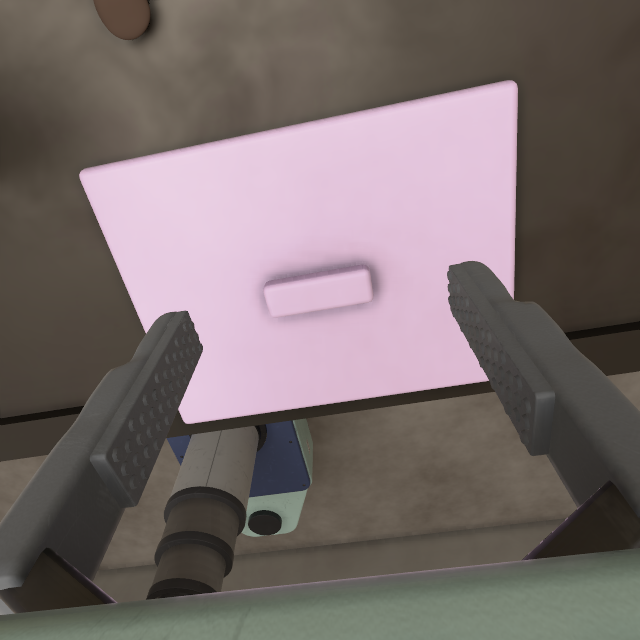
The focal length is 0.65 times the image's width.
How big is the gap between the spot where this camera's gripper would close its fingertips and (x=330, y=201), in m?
0.14

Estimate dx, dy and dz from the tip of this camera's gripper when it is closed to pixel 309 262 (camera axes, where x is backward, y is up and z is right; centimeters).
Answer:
(-14.3, 3.4, -0.7)

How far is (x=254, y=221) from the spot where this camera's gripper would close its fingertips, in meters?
0.15

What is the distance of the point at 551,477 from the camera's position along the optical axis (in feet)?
4.96

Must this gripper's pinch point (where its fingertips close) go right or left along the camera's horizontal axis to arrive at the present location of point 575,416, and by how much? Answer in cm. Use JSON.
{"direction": "right", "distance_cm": 4.2}

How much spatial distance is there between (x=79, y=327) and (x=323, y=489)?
1381 mm

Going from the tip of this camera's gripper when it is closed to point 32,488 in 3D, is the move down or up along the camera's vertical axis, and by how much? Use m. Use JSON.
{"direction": "down", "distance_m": 0.034}

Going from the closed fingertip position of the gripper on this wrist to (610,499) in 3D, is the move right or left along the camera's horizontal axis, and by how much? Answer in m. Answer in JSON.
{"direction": "right", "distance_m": 0.040}

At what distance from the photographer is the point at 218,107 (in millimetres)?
247

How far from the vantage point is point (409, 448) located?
144.0cm

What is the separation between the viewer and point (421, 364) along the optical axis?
12.32 inches

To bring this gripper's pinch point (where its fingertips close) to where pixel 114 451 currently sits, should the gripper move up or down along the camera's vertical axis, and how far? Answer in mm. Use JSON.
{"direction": "down", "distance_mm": 30}

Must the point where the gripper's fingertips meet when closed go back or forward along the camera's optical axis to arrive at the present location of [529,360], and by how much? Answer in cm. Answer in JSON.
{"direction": "back", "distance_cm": 5.1}

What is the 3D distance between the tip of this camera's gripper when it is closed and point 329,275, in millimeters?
137

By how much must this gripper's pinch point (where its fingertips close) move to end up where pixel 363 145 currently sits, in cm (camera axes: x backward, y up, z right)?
(-11.1, 9.7, 2.5)

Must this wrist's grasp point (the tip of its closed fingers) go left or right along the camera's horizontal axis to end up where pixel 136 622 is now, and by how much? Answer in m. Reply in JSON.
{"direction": "left", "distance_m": 0.016}

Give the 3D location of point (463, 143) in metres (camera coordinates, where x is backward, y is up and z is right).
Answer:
(-0.244, 0.101, 0.082)

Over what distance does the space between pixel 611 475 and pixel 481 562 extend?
1.80 m

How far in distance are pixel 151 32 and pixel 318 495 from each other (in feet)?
5.11

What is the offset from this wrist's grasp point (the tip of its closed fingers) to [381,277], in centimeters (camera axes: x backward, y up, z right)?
(-14.7, 2.5, 4.1)
